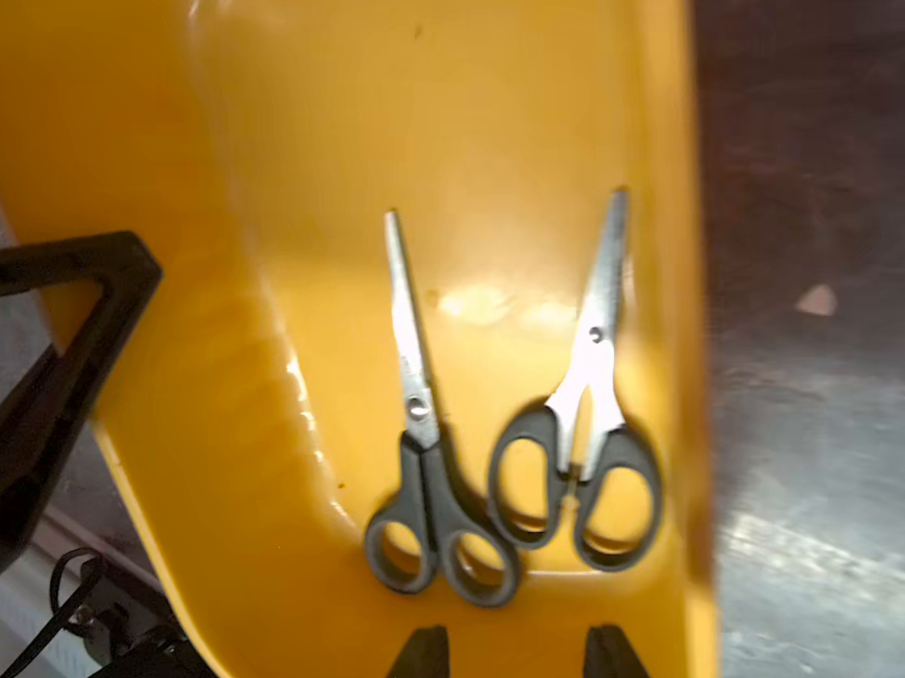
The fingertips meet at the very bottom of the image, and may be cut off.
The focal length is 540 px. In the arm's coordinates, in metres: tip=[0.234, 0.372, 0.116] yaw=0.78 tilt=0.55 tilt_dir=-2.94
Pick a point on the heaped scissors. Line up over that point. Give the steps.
Heaped scissors: at (547, 423)
Where the gripper would land: (640, 478)
Gap right in the image: about -0.031 m
Gap up in the image: about 0.014 m
Image right, in the arm's axes = (cos(yaw), sin(yaw)) = (cos(0.78), sin(0.78)) = (0.711, 0.703)
Image up, in the arm's axes = (-sin(yaw), cos(yaw)) = (-0.703, 0.711)
Move = gap right * image right + gap up * image up = -0.031 * (0.711, 0.703) + 0.014 * (-0.703, 0.711) = (-0.032, -0.012) m
Target = tip + move = (0.234, 0.372) + (-0.032, -0.012) = (0.202, 0.360) m
Length of the move = sqrt((-0.032)^2 + (-0.012)^2) = 0.034 m
Lined up before moving (within 0.02 m)? 0.034 >= 0.02, so no
